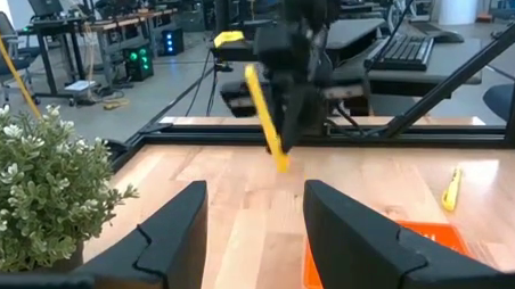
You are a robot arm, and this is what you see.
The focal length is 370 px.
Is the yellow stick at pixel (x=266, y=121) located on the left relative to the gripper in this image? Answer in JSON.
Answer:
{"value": false}
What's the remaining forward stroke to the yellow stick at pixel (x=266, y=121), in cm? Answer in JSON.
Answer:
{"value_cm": 27.9}
